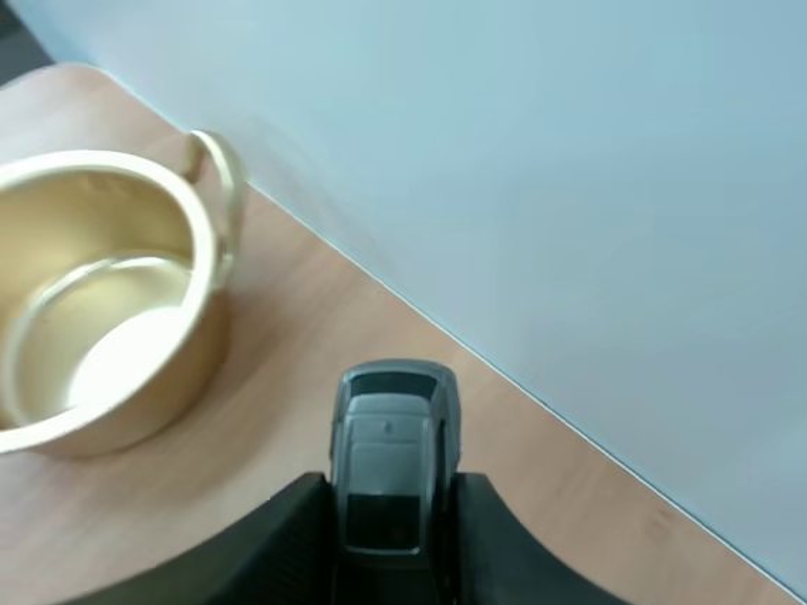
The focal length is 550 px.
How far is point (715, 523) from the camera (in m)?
0.25
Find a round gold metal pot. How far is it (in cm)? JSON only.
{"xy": [115, 259], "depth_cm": 32.4}
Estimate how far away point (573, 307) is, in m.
0.20
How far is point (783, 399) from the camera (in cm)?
15.6
